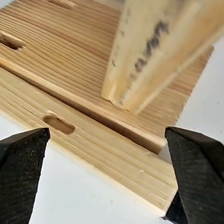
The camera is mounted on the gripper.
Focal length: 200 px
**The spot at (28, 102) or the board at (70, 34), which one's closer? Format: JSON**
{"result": "spot at (28, 102)"}

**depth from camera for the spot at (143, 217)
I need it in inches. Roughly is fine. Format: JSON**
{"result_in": 6}

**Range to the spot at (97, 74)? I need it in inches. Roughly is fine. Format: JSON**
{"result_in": 8}

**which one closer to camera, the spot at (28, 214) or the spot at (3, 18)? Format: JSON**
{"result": "spot at (28, 214)"}

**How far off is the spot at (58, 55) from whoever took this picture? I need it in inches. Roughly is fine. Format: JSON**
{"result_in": 8}

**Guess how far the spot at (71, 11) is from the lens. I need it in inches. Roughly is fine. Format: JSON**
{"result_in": 10}

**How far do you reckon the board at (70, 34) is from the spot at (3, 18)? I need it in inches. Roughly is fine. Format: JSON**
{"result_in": 3}

